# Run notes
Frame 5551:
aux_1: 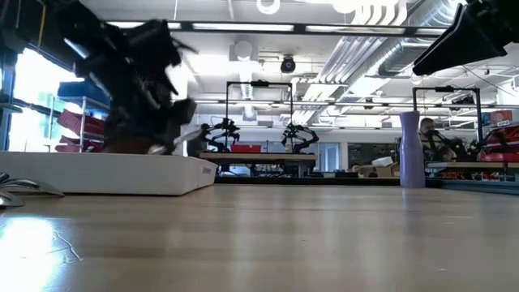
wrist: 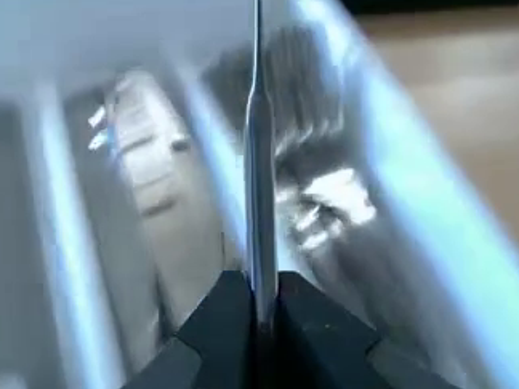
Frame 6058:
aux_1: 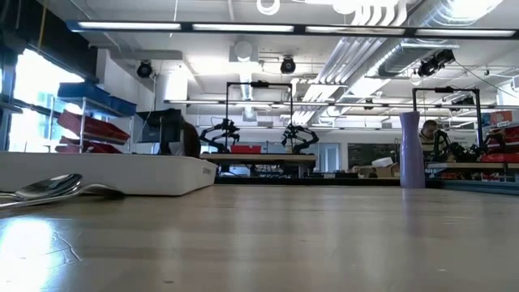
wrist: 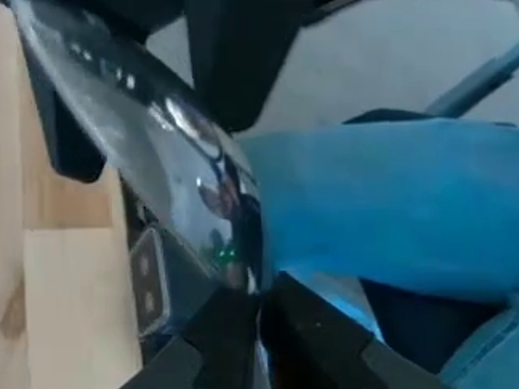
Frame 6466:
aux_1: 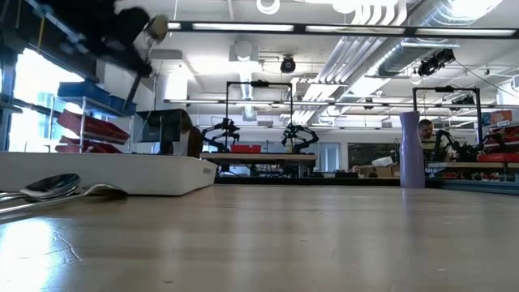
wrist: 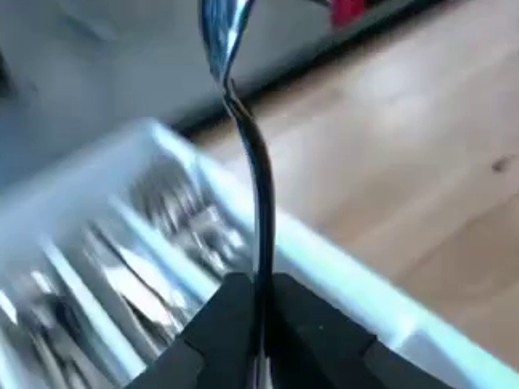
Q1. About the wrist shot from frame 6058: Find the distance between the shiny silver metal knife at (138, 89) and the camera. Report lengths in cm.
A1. About 8.3 cm

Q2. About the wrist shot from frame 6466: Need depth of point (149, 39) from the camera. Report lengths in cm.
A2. About 254.8 cm

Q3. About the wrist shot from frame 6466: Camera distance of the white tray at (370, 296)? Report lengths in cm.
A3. About 27.6 cm

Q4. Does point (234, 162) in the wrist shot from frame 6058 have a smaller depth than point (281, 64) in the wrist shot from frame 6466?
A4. Yes

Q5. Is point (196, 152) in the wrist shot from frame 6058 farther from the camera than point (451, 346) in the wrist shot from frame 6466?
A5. No

